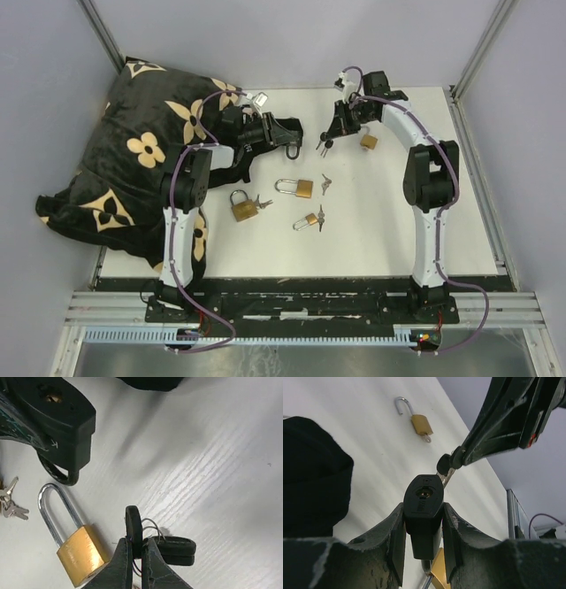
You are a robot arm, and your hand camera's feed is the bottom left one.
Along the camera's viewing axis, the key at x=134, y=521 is 14.0cm out.
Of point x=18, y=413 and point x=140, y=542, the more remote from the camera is point x=18, y=413.
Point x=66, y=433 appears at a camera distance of 16.8cm.
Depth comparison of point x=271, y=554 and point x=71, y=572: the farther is point x=71, y=572.
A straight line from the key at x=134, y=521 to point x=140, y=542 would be 1.3cm long.
